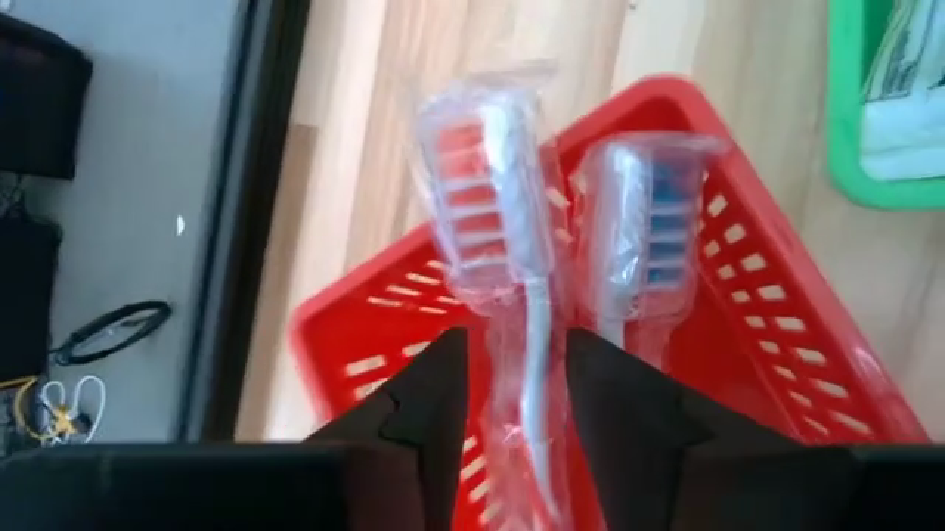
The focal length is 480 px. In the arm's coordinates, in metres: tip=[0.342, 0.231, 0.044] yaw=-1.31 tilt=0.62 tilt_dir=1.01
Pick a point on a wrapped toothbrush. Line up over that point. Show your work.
Wrapped toothbrush: at (495, 221)
Where the gripper would land: (520, 353)
Error right in the image ≈ 0.004 m
Error up in the image ≈ 0.027 m
Image right, in the arm's axes = (cos(yaw), sin(yaw)) = (cos(-1.31), sin(-1.31)) = (0.258, -0.966)
Image up, in the arm's axes = (-sin(yaw), cos(yaw)) = (0.966, 0.258)
Move = error right × image right + error up × image up = 0.004 × (0.258, -0.966) + 0.027 × (0.966, 0.258) = (0.027, 0.003) m
New position = tip + move = (0.342, 0.231) + (0.027, 0.003) = (0.369, 0.234) m
Length of the move = √(0.027² + 0.003²) = 0.027 m
Lined up already (within 0.02 m)? 0.027 ≥ 0.02, so no
